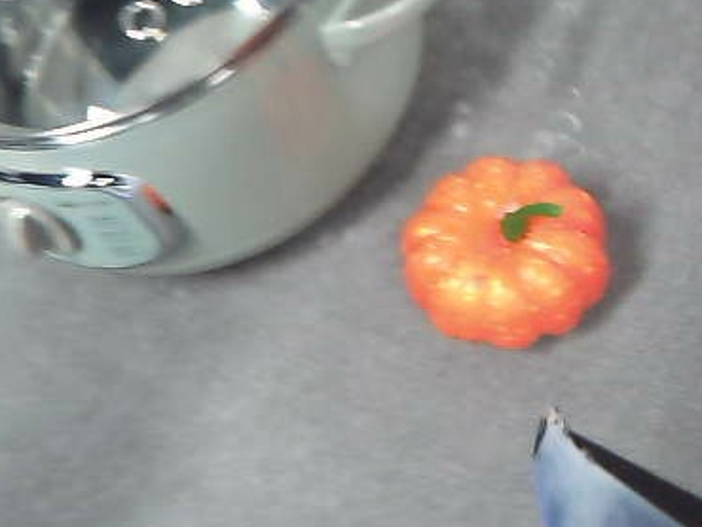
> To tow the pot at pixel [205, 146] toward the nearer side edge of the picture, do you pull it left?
Yes
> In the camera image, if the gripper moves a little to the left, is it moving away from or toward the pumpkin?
Away from
